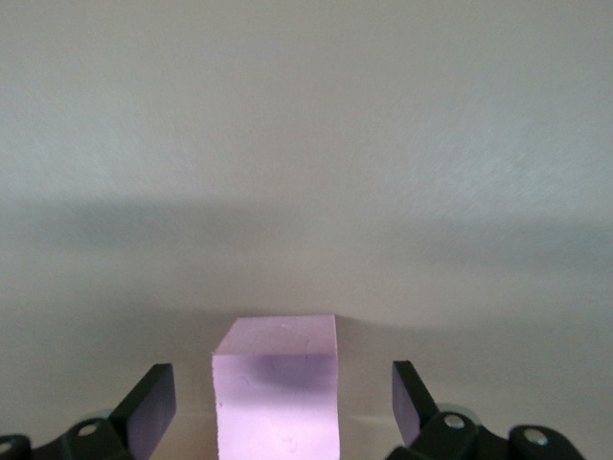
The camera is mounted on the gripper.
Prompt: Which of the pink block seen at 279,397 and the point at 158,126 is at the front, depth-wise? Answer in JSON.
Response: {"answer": "pink block seen at 279,397"}

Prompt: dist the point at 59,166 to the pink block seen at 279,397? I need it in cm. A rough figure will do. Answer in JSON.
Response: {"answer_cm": 20}

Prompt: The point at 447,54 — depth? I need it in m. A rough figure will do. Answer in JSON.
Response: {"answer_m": 0.23}

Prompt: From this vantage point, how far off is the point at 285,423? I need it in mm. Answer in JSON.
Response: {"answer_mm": 182}

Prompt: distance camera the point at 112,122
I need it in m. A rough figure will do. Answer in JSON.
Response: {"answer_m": 0.23}

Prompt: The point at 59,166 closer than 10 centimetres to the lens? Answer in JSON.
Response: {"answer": false}

